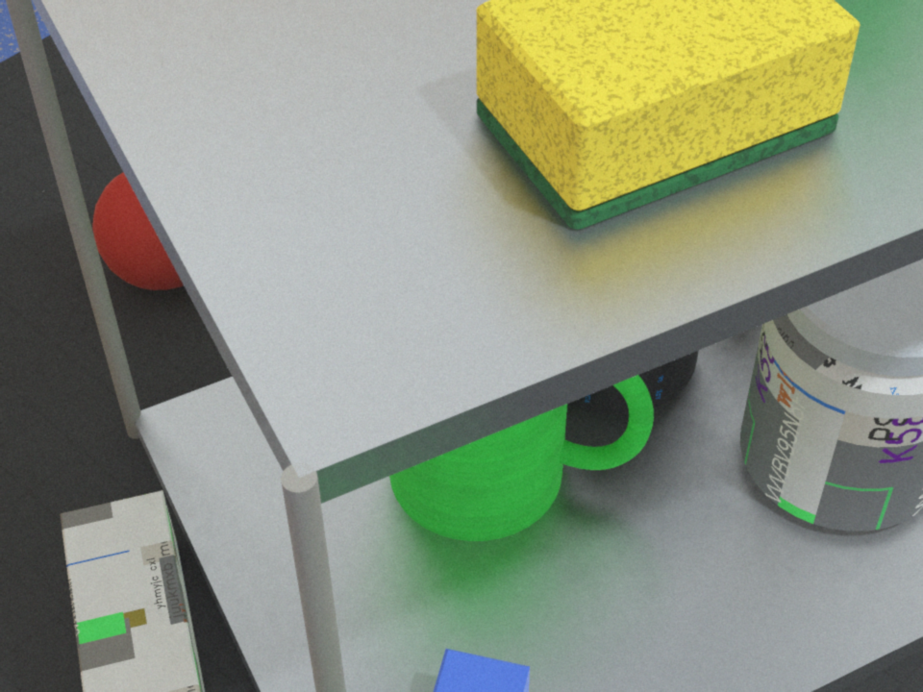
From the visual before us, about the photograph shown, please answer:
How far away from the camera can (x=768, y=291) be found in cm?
39.1

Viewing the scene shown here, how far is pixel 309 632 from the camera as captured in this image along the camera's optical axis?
39.9cm

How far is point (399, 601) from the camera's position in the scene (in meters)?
0.639

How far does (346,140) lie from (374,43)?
4.5cm

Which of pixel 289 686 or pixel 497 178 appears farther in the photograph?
pixel 289 686

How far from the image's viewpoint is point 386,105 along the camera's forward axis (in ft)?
1.445

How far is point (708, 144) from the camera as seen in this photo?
406mm

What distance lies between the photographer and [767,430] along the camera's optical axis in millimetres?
642

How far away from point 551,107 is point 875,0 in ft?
0.466

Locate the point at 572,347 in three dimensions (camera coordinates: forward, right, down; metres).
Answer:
(0.378, 0.028, 0.000)

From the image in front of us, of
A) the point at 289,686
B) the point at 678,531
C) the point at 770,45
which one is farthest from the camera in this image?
the point at 678,531

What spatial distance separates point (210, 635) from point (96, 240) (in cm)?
21.8

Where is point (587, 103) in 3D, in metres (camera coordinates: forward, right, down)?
(0.381, 0.032, -0.061)

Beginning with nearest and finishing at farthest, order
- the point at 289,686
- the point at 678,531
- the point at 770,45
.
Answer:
1. the point at 770,45
2. the point at 289,686
3. the point at 678,531

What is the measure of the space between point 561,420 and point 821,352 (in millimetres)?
111

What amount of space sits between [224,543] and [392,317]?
11.85 inches

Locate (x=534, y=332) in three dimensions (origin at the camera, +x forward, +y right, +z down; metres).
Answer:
(0.382, 0.018, -0.003)

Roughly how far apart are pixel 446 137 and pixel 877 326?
0.745ft

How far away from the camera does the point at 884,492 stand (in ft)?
2.075

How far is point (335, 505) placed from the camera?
672 mm

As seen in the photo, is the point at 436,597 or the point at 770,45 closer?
the point at 770,45

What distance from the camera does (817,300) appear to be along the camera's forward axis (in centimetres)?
40.5

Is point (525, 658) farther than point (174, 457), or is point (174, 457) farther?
point (174, 457)
